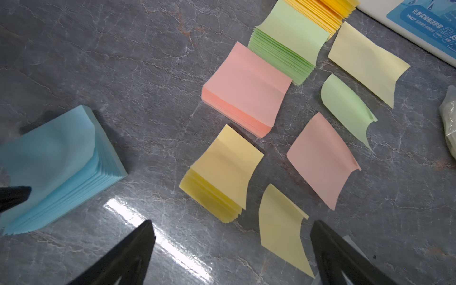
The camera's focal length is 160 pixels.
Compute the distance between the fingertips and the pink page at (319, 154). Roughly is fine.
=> 0.14 m.
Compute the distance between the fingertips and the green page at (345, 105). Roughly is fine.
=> 0.20 m.
